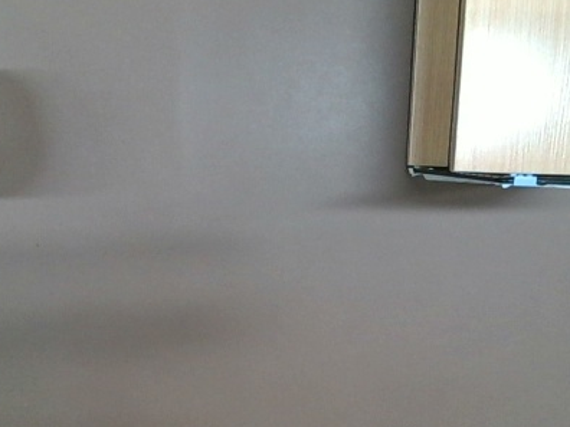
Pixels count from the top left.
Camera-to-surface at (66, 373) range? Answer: 645 mm
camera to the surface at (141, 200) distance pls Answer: 630 mm
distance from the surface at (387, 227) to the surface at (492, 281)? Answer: 141 mm
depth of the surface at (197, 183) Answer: 631 mm
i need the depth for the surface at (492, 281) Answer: 657 mm
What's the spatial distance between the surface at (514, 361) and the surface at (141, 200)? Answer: 481 mm
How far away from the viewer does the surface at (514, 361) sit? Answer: 668 mm
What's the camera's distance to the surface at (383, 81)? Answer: 629 mm
